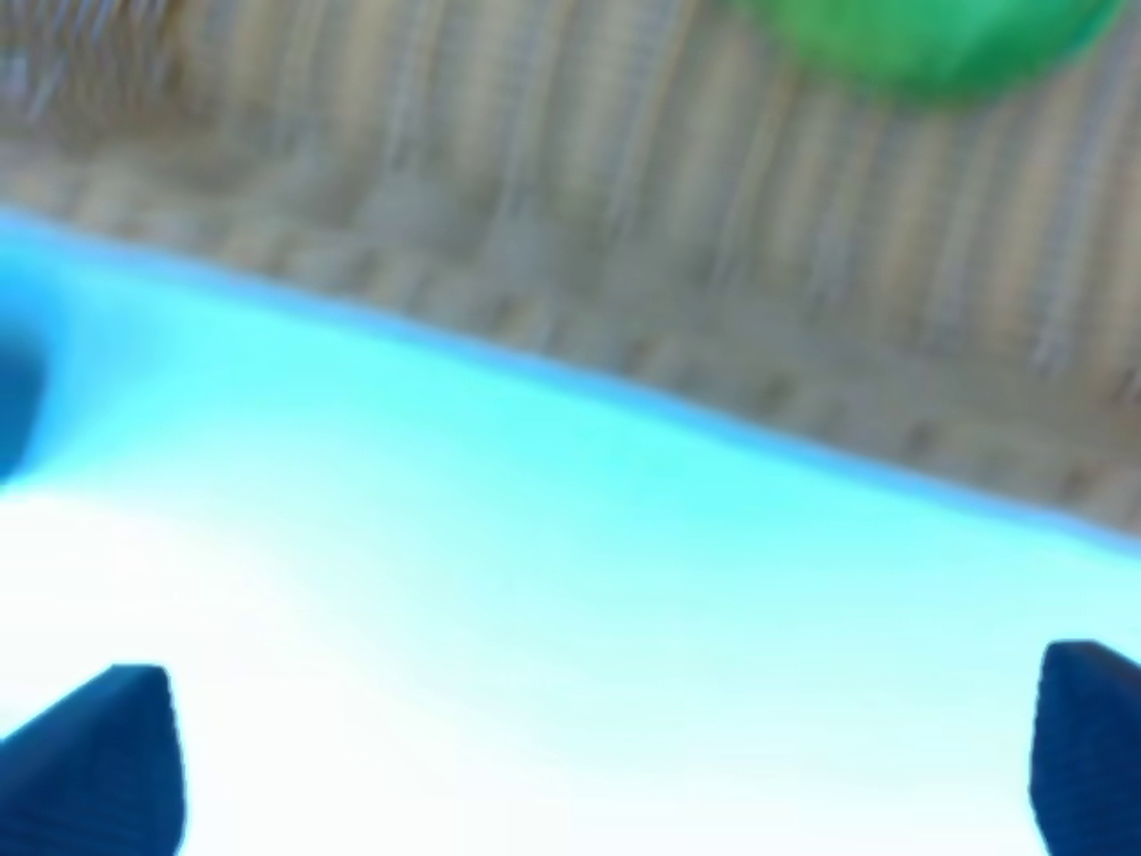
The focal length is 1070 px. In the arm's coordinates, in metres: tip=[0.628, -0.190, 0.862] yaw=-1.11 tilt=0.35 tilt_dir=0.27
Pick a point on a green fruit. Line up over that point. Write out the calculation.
Green fruit: at (910, 45)
Spot straight below the gripper: (547, 543)
Error right in the picture ≈ 0.064 m
Error up in the picture ≈ 0.098 m
Picture right, in the arm's axes = (cos(yaw), sin(yaw)) = (cos(-1.11), sin(-1.11)) = (0.445, -0.896)
Picture up, in the arm's axes = (-sin(yaw), cos(yaw)) = (0.896, 0.445)
Move = error right · picture right + error up · picture up = 0.064 · (0.445, -0.896) + 0.098 · (0.896, 0.445) = (0.116, -0.014) m
New position = tip + move = (0.628, -0.190) + (0.116, -0.014) = (0.744, -0.204) m
Length of the move = √(0.116² + (-0.014)²) = 0.117 m
Lined up before the move (within 0.02 m)? 0.117 ≥ 0.02, so no
